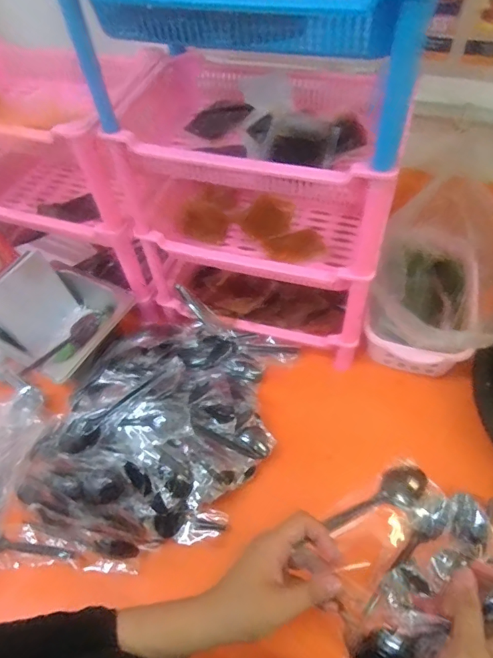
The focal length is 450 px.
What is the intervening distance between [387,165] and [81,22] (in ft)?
0.915

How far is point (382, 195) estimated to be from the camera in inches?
15.97

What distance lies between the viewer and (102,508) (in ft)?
1.713

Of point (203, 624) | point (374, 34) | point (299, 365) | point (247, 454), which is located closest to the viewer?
point (374, 34)

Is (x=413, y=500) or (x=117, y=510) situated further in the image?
(x=117, y=510)

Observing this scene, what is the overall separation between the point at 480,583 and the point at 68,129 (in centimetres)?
53.6

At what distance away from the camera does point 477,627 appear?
31.4cm

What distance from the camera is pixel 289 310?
2.173 feet

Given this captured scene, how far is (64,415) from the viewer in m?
0.621

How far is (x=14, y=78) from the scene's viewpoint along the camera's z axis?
615 millimetres

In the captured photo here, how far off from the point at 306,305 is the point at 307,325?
0.030m

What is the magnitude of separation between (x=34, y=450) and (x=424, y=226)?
2.026 ft

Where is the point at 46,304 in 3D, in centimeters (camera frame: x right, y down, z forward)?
(-28.4, -3.5, 64.4)

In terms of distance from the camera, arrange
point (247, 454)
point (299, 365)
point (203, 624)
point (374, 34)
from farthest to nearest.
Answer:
1. point (299, 365)
2. point (247, 454)
3. point (203, 624)
4. point (374, 34)

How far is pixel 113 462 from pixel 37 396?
17.8 cm

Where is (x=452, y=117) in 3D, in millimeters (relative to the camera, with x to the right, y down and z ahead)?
(271, -278, 594)

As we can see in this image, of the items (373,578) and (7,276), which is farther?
(7,276)

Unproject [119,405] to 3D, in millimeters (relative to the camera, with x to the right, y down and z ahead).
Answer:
(-151, 91, 536)

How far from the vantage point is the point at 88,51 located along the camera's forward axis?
388 mm

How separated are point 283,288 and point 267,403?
6.79 inches

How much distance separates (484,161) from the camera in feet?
2.020

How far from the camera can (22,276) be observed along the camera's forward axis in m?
0.610

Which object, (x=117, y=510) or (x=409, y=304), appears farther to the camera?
(x=409, y=304)
